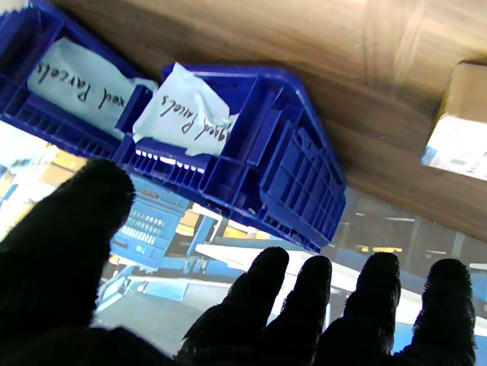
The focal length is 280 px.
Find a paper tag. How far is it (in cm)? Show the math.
Pixel: (75, 79)
Opposite edges: (75, 115), (105, 59)
Size in pixels = √((105 - 75)² + (115 - 59)²) = 64 px
Physical size ≈ 8.3 cm
Depth = focal length · physical size / size in pixels = 280 · 8.3 / 64 = 36.3 cm
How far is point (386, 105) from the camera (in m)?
0.269
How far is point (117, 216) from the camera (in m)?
0.075
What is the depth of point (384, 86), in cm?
24.4
